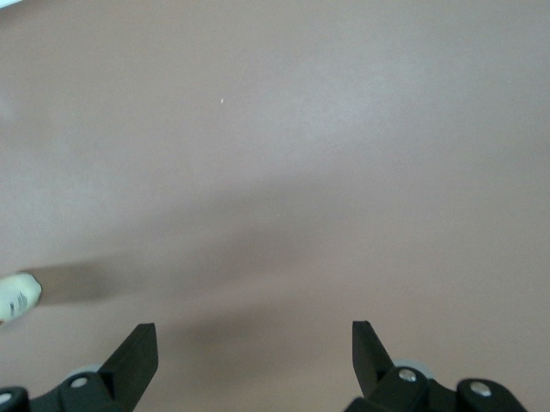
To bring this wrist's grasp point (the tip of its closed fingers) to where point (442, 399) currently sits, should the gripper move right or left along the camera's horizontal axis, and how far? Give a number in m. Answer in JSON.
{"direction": "right", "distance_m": 0.061}

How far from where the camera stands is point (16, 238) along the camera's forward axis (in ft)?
1.928

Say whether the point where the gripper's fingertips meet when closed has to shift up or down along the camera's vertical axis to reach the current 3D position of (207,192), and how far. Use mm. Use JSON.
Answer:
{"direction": "up", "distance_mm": 85}

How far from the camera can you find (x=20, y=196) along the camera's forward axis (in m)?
0.575

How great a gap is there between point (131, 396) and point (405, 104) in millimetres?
538

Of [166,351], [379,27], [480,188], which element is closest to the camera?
[379,27]

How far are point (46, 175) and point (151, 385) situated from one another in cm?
43.0

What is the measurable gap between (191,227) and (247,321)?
0.199 metres

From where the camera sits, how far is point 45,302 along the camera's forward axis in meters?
0.608

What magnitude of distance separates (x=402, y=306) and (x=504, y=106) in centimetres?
37.1

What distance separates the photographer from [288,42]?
52.0cm

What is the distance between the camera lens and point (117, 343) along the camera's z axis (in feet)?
2.022

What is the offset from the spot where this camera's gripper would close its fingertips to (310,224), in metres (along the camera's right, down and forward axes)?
(0.068, -0.031, 0.403)

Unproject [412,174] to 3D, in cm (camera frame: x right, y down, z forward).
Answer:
(22.3, -5.4, 54.8)

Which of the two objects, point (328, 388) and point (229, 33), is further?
point (328, 388)

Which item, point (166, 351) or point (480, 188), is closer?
point (480, 188)

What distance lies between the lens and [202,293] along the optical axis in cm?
59.4

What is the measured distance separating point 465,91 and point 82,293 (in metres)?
0.743

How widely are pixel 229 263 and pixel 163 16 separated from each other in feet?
1.366

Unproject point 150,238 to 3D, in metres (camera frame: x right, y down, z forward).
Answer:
(-0.220, 0.054, 0.580)

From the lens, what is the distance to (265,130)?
1.783 feet

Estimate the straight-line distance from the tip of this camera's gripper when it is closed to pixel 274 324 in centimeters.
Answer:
46.1

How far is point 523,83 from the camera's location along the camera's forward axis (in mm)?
519

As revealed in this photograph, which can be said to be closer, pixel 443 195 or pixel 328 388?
pixel 443 195

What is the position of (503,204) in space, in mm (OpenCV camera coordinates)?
(378, -5, 551)

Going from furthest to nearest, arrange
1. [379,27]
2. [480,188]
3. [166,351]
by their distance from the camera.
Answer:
[166,351]
[480,188]
[379,27]

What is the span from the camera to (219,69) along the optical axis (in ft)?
1.738
